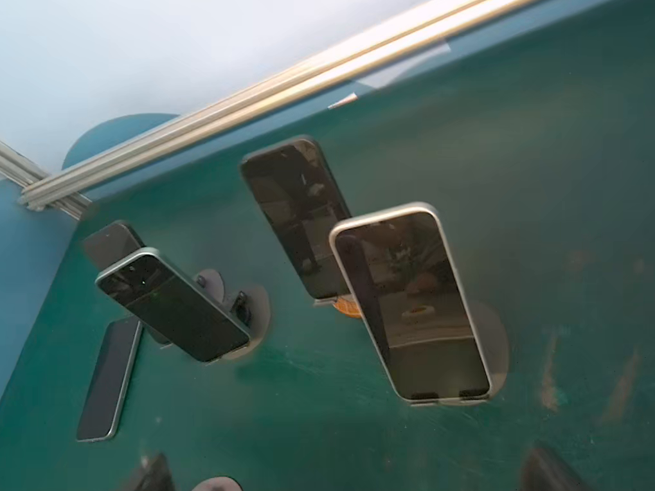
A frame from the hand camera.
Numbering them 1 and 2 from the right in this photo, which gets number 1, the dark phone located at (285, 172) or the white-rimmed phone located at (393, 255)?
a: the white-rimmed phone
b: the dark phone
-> a: the white-rimmed phone
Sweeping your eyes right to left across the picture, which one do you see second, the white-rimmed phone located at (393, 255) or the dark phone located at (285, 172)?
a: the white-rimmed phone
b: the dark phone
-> b: the dark phone
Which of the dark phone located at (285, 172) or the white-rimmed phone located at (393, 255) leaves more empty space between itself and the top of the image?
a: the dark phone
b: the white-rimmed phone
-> b: the white-rimmed phone
